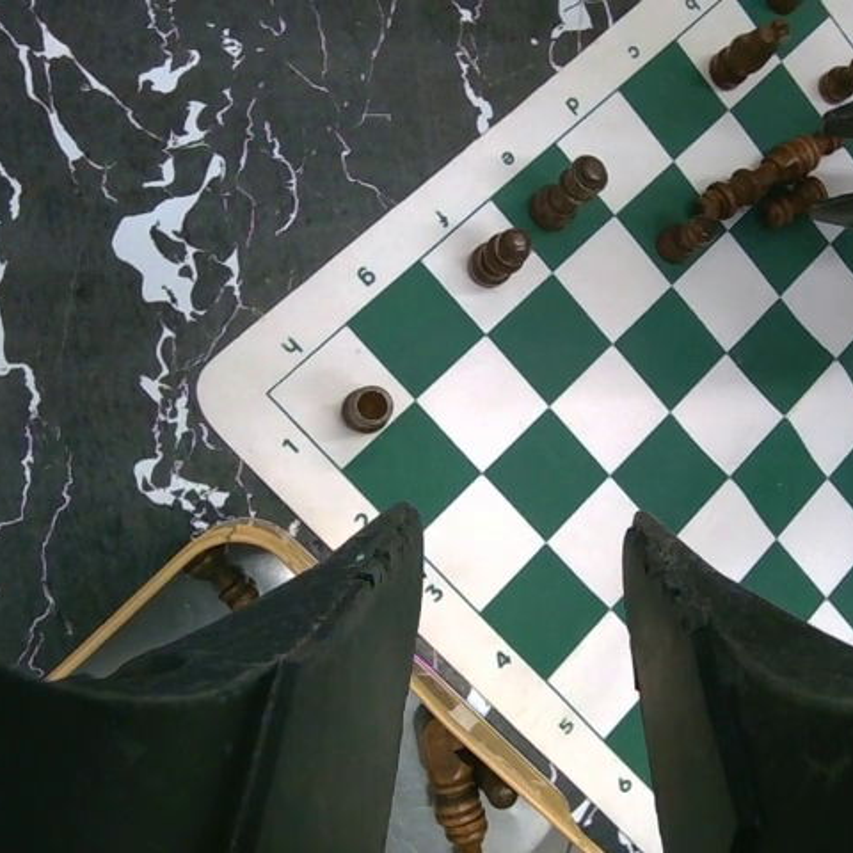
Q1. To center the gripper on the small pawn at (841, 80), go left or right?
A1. right

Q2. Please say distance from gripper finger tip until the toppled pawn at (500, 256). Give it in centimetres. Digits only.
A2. 13.9

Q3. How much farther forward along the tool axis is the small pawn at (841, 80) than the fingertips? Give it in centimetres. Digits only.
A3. 25.0

